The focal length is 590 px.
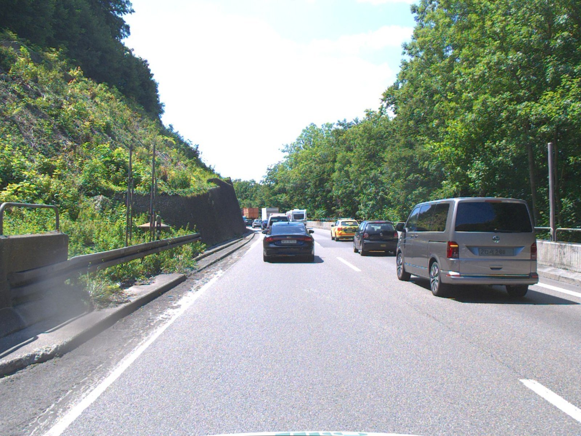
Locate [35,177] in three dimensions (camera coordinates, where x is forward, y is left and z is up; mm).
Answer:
(20143, 8785, 1315)

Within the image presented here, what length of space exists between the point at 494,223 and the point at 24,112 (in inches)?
898

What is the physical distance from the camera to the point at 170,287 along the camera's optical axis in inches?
487

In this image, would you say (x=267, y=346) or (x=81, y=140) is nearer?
(x=267, y=346)

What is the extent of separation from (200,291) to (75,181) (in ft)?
42.5

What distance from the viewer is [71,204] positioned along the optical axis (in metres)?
19.9

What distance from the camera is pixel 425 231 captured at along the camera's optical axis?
13.9m

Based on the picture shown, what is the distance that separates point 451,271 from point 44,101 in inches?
1000

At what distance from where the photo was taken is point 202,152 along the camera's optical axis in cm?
6457

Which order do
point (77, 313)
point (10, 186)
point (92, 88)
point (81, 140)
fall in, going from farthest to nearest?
1. point (92, 88)
2. point (81, 140)
3. point (10, 186)
4. point (77, 313)

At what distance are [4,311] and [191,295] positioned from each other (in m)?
5.25

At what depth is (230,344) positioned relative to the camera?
733cm

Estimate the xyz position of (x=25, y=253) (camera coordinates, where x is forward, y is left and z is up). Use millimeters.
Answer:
(7563, 3416, -440)

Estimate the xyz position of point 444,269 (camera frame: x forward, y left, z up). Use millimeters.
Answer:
(11402, -2995, -958)

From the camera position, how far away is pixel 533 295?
11.4m

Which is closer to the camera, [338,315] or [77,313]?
[77,313]

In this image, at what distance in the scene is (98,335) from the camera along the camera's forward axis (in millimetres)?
7516

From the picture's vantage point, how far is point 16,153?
22.8 m

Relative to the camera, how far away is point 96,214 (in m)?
19.9

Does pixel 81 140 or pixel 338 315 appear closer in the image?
pixel 338 315

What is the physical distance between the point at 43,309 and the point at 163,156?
4014cm

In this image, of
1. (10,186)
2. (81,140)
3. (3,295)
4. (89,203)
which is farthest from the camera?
(81,140)

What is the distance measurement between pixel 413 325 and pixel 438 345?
1476 mm
